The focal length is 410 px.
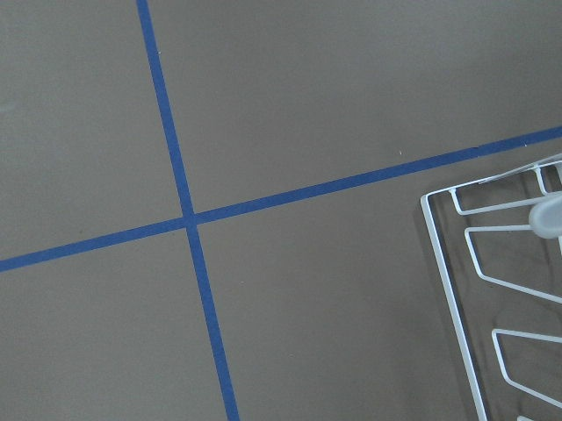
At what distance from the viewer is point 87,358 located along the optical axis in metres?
0.359

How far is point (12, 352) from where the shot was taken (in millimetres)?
361

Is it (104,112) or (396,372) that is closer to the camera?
(396,372)

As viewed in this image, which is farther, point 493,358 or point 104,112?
point 104,112

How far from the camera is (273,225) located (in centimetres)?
36.8

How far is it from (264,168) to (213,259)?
0.094 metres

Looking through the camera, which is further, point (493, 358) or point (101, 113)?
point (101, 113)

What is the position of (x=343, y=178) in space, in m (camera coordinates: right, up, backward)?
(0.057, 0.031, -0.371)

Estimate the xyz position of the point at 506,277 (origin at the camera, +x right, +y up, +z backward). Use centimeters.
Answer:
(20.0, -5.8, -36.1)

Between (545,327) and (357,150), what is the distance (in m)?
0.227

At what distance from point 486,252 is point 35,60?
45.4 centimetres

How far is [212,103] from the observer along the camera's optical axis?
1.244ft

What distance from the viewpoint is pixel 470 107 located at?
37.7 cm

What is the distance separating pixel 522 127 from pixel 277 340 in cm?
29.6

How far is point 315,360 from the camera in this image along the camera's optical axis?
14.05 inches

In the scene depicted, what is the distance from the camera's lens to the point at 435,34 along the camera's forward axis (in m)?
0.383

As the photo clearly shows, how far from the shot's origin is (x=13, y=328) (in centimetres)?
36.2

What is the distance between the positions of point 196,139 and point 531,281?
1.073ft

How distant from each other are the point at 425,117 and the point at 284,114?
0.425ft

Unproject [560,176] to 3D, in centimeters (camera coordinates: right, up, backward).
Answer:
(25.3, 3.2, -36.7)

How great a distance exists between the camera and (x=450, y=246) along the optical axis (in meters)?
0.364
